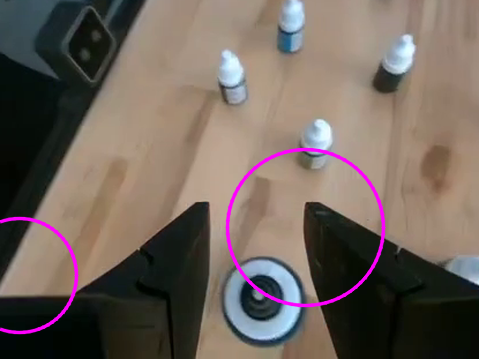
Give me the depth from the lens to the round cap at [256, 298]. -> Around 8.5 inches
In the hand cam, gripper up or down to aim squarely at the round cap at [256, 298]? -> Down
